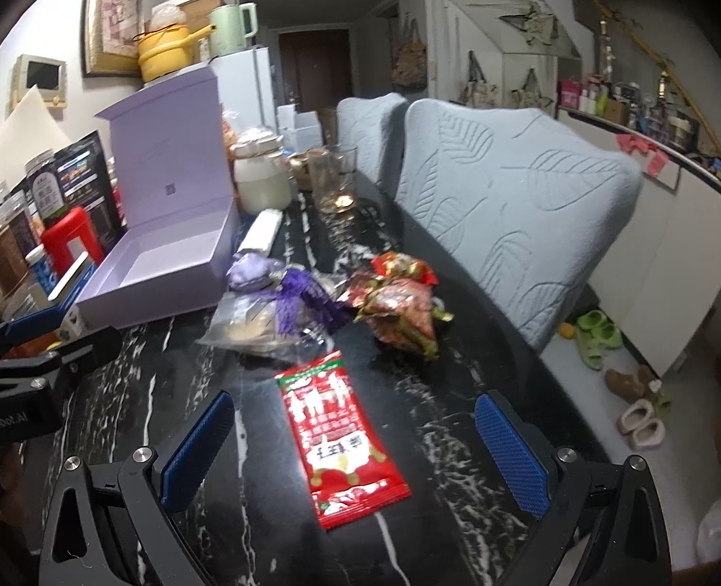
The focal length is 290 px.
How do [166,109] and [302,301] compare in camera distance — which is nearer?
[302,301]

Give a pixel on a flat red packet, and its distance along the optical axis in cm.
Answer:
[342, 433], 18.1 cm

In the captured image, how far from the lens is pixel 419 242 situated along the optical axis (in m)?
0.396

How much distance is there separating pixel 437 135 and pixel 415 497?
50.6 centimetres

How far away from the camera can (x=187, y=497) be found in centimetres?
5.8

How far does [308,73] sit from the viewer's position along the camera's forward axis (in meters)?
2.942

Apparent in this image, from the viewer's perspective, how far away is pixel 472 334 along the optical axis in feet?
0.855

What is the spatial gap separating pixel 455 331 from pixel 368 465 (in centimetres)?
15.0

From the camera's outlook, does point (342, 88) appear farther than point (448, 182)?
Yes

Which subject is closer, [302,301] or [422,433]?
[422,433]

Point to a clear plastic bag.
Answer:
[256,326]

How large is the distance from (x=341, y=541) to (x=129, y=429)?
0.672 feet

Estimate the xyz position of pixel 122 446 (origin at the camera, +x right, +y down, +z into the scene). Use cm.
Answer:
(-20.8, 13.2, 16.4)

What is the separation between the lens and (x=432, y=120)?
0.442 meters

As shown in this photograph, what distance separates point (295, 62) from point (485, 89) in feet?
8.439

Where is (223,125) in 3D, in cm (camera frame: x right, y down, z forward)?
(-22.3, -27.9, 38.6)

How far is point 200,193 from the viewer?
420mm

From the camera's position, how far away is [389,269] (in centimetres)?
29.1

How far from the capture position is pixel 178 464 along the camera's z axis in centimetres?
6.0

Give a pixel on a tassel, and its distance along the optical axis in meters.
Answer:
(290, 298), 0.243 meters

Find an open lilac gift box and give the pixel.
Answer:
(166, 266)
